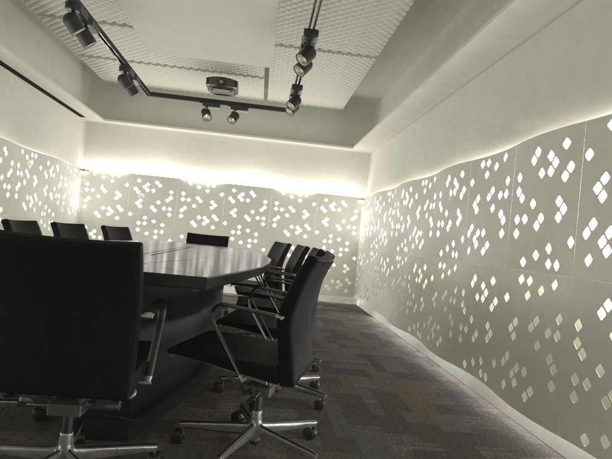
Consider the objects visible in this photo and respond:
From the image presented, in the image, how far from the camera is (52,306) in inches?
57.4

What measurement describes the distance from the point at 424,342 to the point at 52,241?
307 cm

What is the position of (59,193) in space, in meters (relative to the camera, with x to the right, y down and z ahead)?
(-2.78, -0.40, 5.97)

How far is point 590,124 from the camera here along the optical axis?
2.17m

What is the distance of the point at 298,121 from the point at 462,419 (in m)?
5.09

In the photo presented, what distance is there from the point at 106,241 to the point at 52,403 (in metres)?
0.54

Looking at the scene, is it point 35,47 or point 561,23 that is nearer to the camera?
point 561,23

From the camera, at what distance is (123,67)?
170 inches

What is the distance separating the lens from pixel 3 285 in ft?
4.78

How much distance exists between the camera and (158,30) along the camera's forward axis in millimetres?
3686

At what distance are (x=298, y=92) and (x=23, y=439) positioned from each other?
331 cm

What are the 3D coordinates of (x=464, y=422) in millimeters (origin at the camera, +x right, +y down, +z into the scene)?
(765, 932, 2554)

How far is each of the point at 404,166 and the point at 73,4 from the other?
3.27 metres

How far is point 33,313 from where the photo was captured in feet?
4.80

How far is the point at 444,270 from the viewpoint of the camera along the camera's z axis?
372 centimetres

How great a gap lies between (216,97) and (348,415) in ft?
17.5

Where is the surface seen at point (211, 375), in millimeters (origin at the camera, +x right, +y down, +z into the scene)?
(-526, 812, 2945)

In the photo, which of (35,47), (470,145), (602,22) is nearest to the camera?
(602,22)

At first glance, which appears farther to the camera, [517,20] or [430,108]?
[430,108]

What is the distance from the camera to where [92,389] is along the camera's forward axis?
1.47 meters

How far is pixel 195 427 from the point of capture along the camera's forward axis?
1.99 metres

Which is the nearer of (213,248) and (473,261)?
(473,261)

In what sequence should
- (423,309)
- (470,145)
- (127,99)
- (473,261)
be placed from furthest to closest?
1. (127,99)
2. (423,309)
3. (470,145)
4. (473,261)
